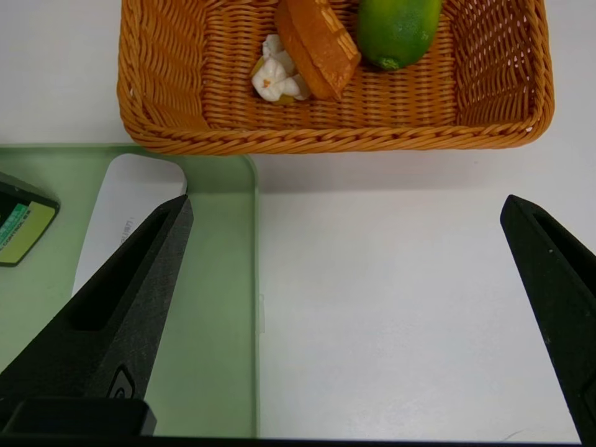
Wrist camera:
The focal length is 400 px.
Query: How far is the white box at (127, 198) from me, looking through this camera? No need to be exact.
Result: Around 31 centimetres.
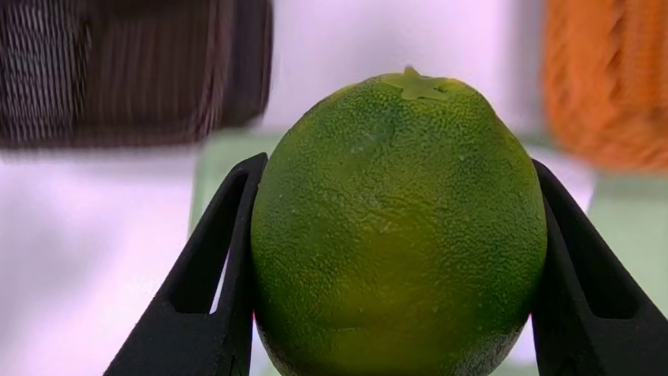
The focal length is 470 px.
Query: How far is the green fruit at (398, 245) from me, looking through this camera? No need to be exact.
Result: Around 8 centimetres.
